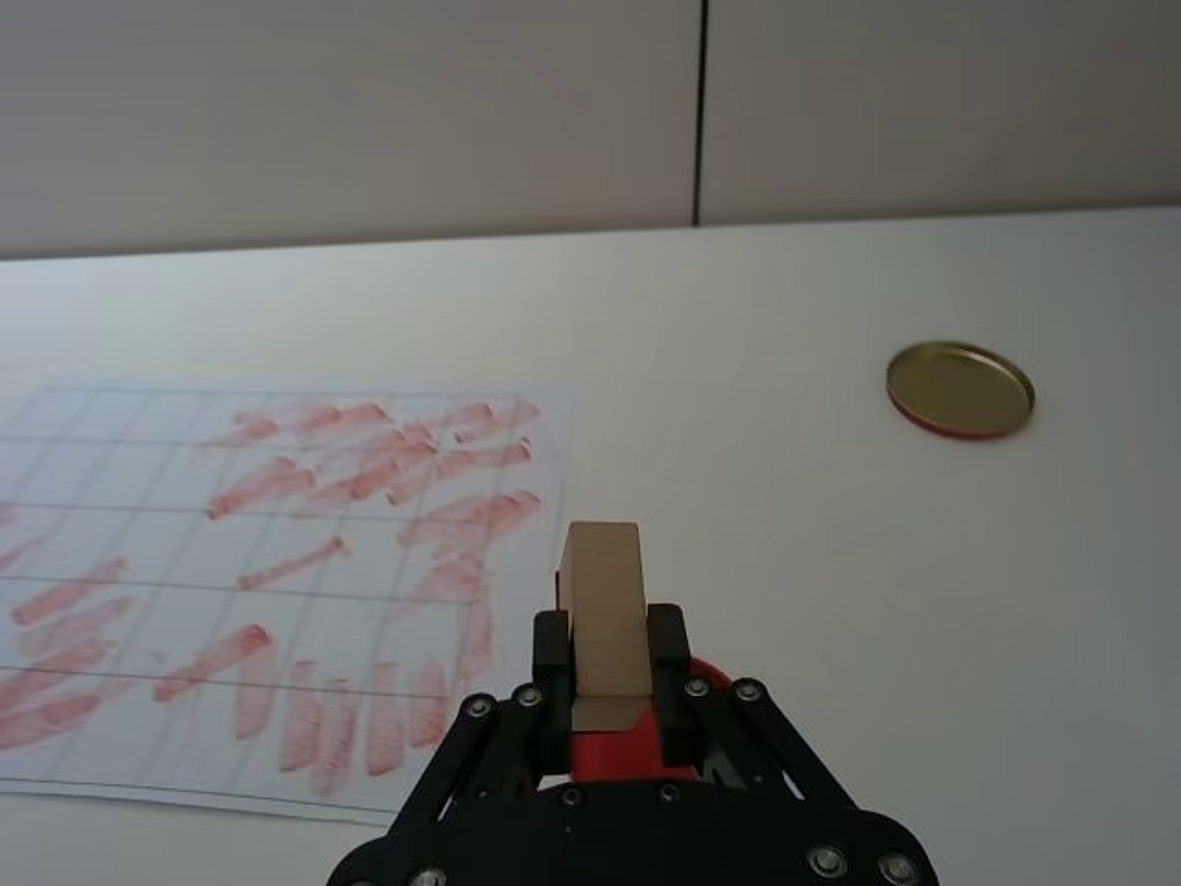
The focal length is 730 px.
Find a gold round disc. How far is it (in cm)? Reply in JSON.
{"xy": [960, 390], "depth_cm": 36.0}
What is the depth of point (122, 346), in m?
0.419
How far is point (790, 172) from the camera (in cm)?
45.5
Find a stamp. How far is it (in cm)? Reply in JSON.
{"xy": [606, 613], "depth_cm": 17.0}
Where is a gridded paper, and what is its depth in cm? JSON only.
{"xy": [279, 538], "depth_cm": 32.0}
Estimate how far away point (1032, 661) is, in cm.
26.7
